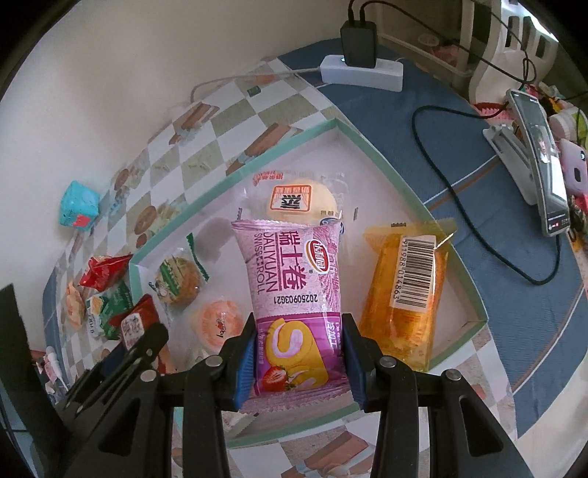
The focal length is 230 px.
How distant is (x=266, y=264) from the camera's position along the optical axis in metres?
0.100

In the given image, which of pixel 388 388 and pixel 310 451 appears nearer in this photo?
pixel 388 388

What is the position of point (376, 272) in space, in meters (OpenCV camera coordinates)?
(0.051, 0.008, 0.140)

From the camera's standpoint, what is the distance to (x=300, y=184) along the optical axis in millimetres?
170

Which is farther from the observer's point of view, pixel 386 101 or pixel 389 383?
pixel 386 101

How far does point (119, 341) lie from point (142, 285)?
0.119 meters

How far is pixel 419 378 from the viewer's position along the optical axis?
6.7 cm

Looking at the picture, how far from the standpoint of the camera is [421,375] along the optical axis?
0.223ft

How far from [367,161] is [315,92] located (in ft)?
0.500

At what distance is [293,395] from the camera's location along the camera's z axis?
8.5cm

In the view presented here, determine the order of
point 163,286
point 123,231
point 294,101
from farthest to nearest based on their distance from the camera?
1. point 123,231
2. point 294,101
3. point 163,286

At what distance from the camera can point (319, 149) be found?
215 mm

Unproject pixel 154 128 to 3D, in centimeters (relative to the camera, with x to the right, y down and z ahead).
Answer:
(-28.7, -26.2, 32.7)

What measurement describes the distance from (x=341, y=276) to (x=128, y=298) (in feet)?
0.897

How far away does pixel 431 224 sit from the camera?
0.139 m

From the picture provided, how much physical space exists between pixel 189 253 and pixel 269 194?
4.34 inches

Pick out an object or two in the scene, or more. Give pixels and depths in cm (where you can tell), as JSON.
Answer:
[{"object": "orange cake packet", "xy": [408, 294], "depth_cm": 12.5}, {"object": "power strip", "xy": [362, 70], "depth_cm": 21.2}, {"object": "stand", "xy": [513, 160]}, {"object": "pink Swiss-roll packet", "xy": [291, 279], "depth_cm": 9.7}, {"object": "orange jelly cup", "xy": [217, 320], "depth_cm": 17.5}]

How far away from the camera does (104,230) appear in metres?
0.313
